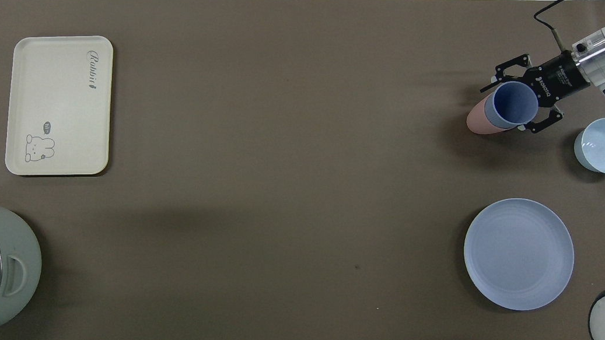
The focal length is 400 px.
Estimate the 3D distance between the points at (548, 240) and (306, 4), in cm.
72.5
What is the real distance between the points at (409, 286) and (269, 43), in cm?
60.5
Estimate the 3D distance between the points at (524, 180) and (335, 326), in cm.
50.6
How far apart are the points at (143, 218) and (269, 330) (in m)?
0.353
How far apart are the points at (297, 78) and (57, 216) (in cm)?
59.1
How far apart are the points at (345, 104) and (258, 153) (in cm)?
21.8
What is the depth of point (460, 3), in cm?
90.0
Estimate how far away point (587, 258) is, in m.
0.840
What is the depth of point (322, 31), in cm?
89.0
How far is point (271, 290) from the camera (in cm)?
83.6
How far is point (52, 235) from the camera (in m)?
0.840
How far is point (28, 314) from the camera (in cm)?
81.6
